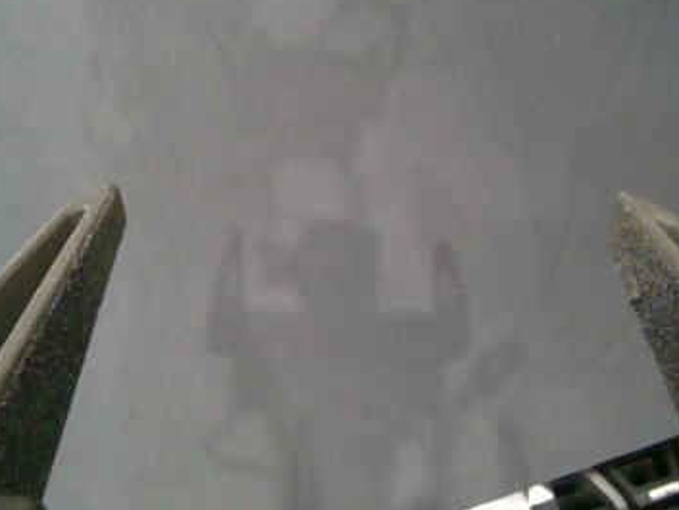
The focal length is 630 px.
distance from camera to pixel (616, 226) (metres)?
0.126 m

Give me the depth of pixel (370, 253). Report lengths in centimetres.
32.7 cm

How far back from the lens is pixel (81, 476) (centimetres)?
32.8 cm

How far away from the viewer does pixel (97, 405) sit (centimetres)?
32.6 cm

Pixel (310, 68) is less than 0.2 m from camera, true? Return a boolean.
false

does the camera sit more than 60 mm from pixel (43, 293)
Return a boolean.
true

